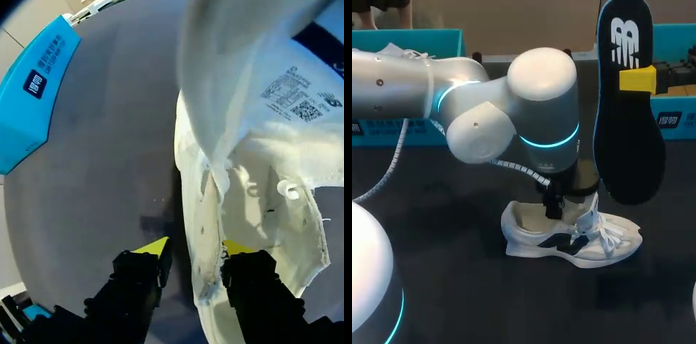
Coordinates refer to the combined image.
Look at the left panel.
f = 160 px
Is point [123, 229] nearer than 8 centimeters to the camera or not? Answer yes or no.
no
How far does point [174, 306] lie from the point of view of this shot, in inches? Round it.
6
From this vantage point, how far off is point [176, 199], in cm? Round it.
17
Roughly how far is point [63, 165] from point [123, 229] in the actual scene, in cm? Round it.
15
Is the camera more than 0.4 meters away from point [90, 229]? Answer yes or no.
no
